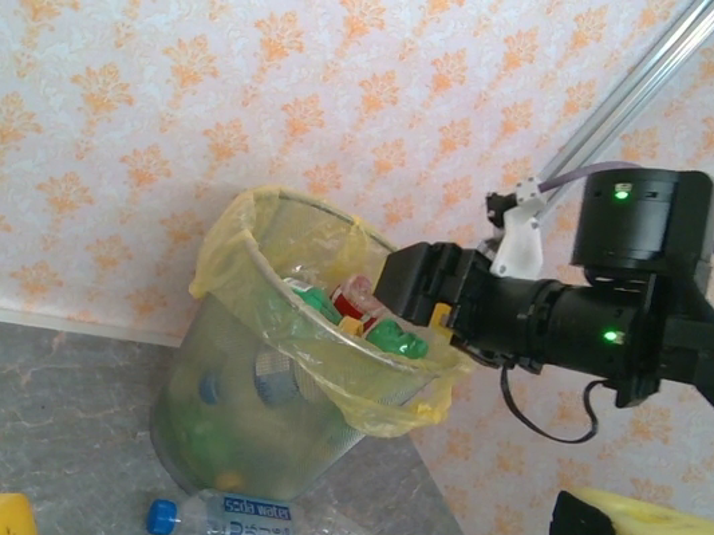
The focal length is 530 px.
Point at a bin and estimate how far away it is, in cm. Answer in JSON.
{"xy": [272, 392], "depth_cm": 47.1}
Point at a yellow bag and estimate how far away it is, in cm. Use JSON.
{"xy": [276, 233], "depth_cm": 60.2}
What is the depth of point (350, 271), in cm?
63.5
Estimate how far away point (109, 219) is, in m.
0.62
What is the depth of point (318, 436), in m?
0.51
